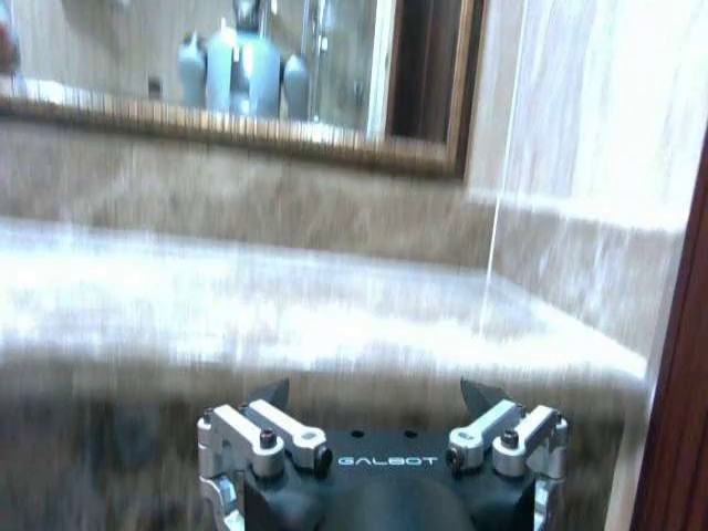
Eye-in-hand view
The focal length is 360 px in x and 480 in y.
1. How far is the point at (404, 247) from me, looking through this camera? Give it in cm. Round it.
72
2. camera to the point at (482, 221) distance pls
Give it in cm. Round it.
73
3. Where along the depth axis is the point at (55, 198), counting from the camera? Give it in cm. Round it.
62
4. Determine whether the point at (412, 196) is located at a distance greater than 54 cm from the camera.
yes
